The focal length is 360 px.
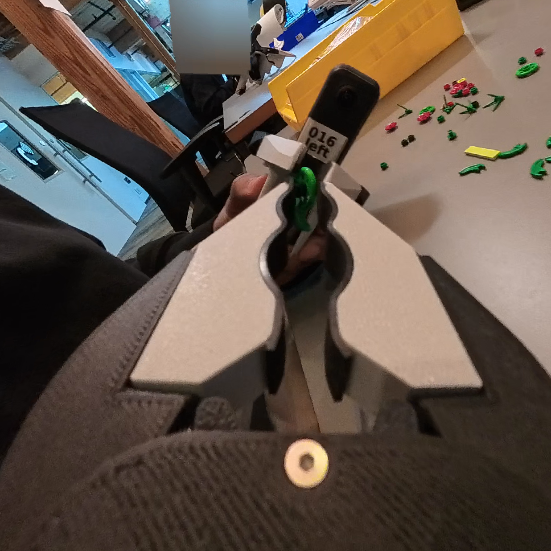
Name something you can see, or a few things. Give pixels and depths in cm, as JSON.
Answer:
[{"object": "flat yellow tile", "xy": [481, 153], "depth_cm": 25.2}, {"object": "yellow bin", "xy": [380, 47], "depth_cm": 44.5}, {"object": "grey table", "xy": [529, 273], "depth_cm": 17.4}]

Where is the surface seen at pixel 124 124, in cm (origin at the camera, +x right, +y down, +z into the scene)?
(-74.5, -78.9, 177.8)

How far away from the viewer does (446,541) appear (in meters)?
0.05

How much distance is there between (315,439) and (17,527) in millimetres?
40

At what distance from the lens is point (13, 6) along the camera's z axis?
1.49 m

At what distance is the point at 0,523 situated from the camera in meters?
0.06

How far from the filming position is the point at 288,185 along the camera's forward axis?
121mm

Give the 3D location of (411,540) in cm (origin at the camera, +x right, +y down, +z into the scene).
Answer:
(1.7, 3.1, 4.8)

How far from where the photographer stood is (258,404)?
24.5 cm

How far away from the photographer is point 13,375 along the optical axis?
0.23 meters

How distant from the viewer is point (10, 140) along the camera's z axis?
4195 mm

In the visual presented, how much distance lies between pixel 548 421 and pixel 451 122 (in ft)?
1.11

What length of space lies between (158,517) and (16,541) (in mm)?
19

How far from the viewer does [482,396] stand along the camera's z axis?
64 mm
